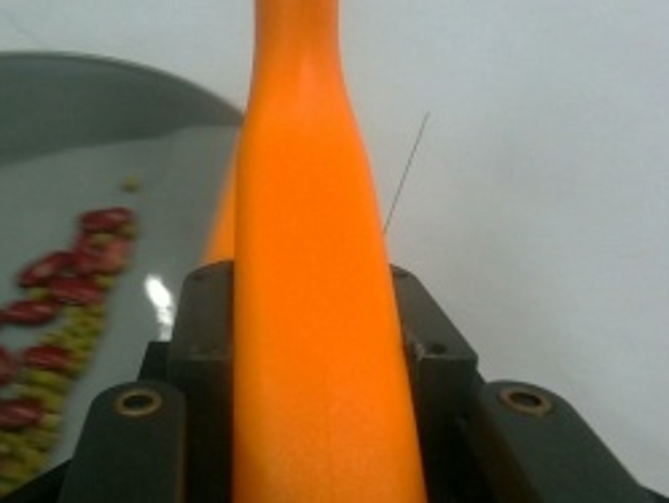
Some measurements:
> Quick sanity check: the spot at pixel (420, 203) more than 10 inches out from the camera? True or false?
False.
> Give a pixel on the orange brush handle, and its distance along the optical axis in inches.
(318, 359), 3.0 inches
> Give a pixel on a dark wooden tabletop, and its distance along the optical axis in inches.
This photo doesn't show any dark wooden tabletop.
